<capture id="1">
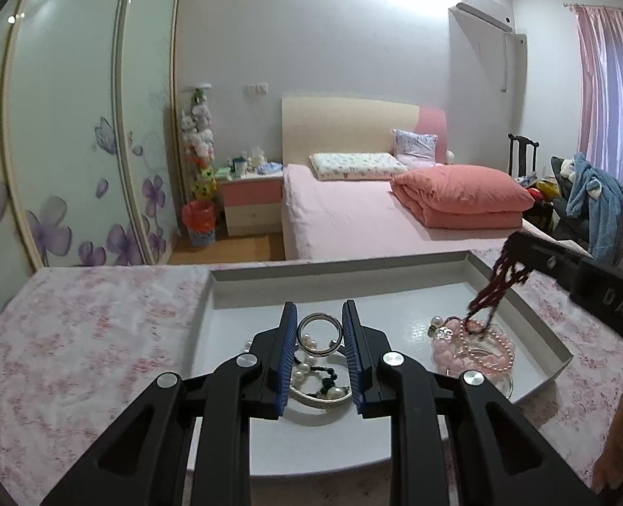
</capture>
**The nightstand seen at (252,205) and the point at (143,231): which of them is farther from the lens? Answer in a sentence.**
Of the nightstand seen at (252,205) and the point at (143,231), the one farther from the camera is the nightstand seen at (252,205).

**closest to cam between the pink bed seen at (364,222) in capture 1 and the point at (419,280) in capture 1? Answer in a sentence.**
Of the pink bed seen at (364,222) in capture 1 and the point at (419,280) in capture 1, the one in front from the camera's view is the point at (419,280) in capture 1.

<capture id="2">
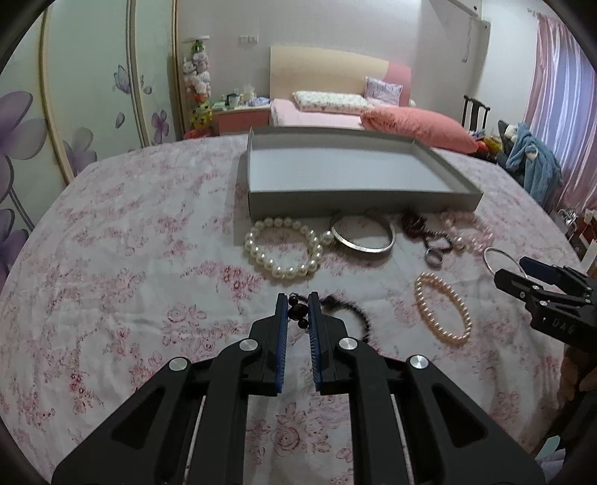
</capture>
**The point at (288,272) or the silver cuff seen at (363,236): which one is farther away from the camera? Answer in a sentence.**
Between the silver cuff seen at (363,236) and the point at (288,272), the one that lies farther from the camera is the silver cuff seen at (363,236).

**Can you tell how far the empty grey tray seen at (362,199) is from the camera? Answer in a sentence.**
The estimated depth of the empty grey tray seen at (362,199) from the camera is 0.23 m.

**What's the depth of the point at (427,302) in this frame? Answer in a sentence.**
The distance from the camera to the point at (427,302) is 0.17 m.

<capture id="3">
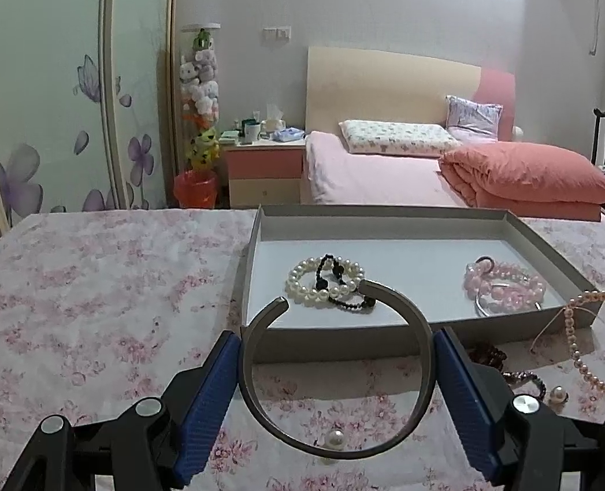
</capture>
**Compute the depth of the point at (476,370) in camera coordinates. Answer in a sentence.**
From where the picture was taken, the point at (476,370) is about 0.08 m away.

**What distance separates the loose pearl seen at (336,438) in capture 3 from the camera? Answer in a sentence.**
Looking through the camera, the loose pearl seen at (336,438) in capture 3 is about 0.18 m away.

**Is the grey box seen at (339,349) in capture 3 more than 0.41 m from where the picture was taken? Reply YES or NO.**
NO

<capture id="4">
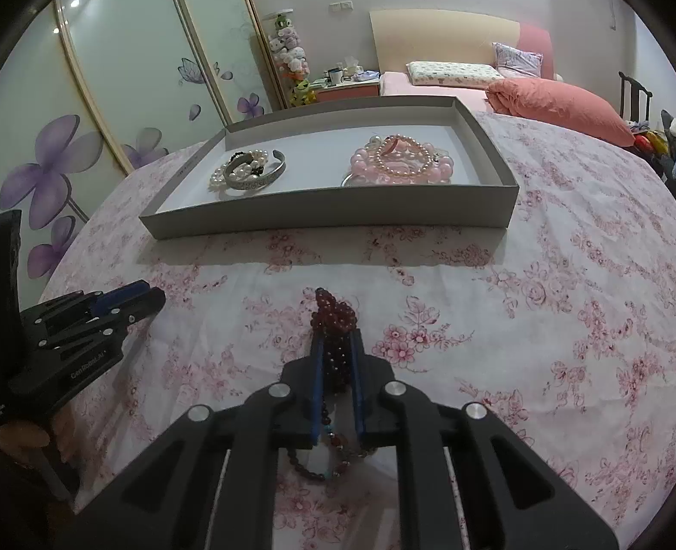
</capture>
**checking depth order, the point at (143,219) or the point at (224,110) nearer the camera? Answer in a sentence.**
Between the point at (224,110) and the point at (143,219), the nearer to the camera turns out to be the point at (143,219).

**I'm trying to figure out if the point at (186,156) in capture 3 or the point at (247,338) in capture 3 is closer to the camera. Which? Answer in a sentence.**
Between the point at (186,156) in capture 3 and the point at (247,338) in capture 3, the one closer to the camera is the point at (247,338) in capture 3.

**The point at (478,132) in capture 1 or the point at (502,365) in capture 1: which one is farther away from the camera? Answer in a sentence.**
Between the point at (478,132) in capture 1 and the point at (502,365) in capture 1, the one lying at greater depth is the point at (478,132) in capture 1.

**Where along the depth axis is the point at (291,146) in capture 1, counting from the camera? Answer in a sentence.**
The photo places the point at (291,146) in capture 1 at a depth of 1.98 m.

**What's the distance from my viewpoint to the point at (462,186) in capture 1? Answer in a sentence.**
The camera sees the point at (462,186) in capture 1 at a depth of 1.07 m.

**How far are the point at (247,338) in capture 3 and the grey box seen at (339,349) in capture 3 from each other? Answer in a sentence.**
Between the point at (247,338) in capture 3 and the grey box seen at (339,349) in capture 3, the distance is 0.14 m.

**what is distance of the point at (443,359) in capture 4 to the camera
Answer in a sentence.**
The distance between the lens and the point at (443,359) in capture 4 is 0.12 m.

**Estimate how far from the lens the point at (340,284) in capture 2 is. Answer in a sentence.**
The camera is separated from the point at (340,284) in capture 2 by 0.18 m.

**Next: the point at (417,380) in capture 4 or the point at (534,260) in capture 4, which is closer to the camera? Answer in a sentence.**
Between the point at (417,380) in capture 4 and the point at (534,260) in capture 4, the one more in the foreground is the point at (417,380) in capture 4.

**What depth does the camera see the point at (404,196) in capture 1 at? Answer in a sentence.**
The z-distance from the camera to the point at (404,196) in capture 1 is 1.41 m.

